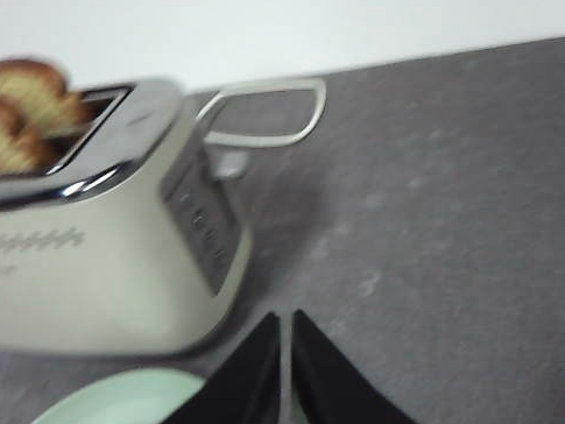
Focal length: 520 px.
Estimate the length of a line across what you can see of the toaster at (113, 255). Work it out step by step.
Real span ≈ 20.8 cm
Endpoints: (113, 85), (113, 353)
Span in pixels = 353 - 85 = 268 px
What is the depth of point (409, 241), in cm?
45.4
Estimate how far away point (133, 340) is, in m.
0.392
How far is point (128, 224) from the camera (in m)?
0.330
